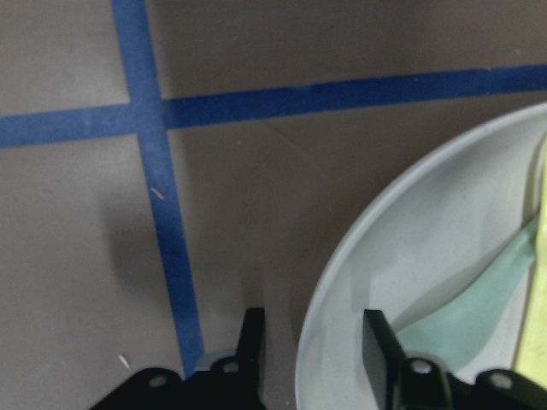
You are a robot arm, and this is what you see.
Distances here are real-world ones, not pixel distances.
[request] Distance of pixel column 231, row 155 relative to pixel column 111, row 140?
[reply] 4.3 cm
[request] Tell me how much more distant pixel column 310, row 279 is than pixel column 211, row 79.
[reply] 3.8 cm
[request] Find the distance between pixel column 110, row 239 and the camera.
[reply] 15.7 cm
[request] camera to pixel column 111, row 140 distance pls
[reply] 14.4 cm
[request] Can you measure pixel column 110, row 239 to pixel column 310, row 279?
[reply] 8.6 cm
[request] From where this photo was taken, how far away is pixel column 231, row 155?
[reply] 15.4 cm
